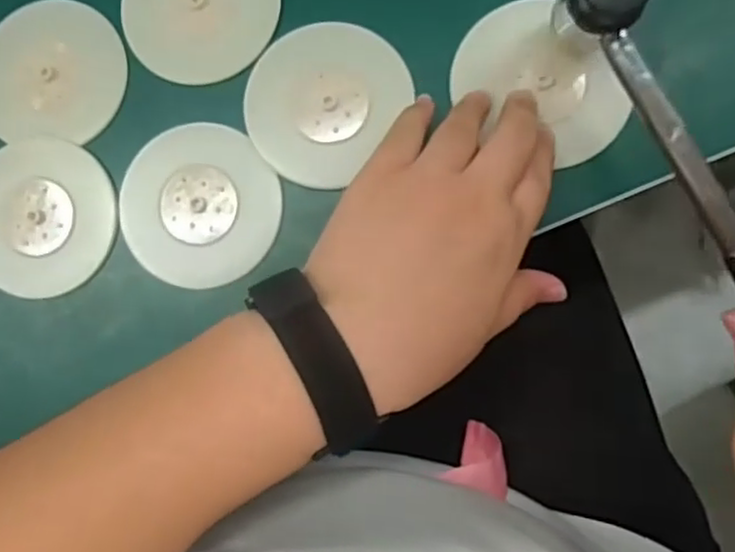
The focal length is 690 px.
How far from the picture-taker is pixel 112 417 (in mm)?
271

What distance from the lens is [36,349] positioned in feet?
1.16

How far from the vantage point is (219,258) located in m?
0.35

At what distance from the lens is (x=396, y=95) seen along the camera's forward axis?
353 millimetres

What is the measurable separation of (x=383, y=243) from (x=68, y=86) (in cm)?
20.8

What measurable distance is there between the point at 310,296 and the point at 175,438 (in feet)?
0.25

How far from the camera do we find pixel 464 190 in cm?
28.7

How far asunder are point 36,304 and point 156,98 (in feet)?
0.42

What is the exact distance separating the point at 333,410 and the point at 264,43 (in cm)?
19.9

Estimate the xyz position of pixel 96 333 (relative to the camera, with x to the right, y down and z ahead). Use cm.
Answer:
(-14.7, 3.0, 35.7)

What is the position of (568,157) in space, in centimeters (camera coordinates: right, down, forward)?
(9.6, -6.0, 35.4)

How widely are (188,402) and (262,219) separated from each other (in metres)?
0.12

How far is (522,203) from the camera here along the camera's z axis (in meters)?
0.30

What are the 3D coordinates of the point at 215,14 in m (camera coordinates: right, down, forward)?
(-0.083, -0.141, 0.352)

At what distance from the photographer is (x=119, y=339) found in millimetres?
356

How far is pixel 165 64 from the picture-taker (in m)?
0.35

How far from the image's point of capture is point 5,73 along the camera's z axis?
34.9cm

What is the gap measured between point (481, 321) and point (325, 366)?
0.227 feet
